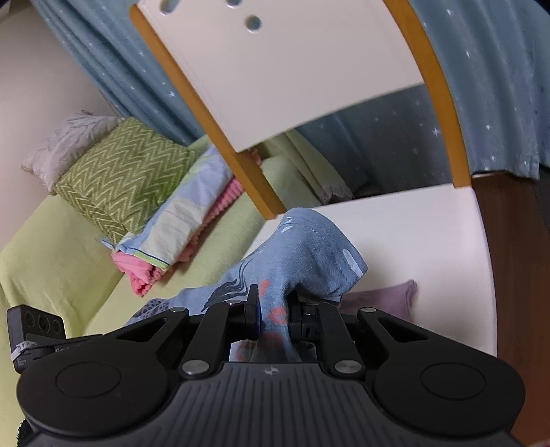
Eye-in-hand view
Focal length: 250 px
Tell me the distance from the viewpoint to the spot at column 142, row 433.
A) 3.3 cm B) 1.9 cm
A
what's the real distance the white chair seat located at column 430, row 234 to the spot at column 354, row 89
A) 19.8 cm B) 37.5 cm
A
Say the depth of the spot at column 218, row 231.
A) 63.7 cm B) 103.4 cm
A
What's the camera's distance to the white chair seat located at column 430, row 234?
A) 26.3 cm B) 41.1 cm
A
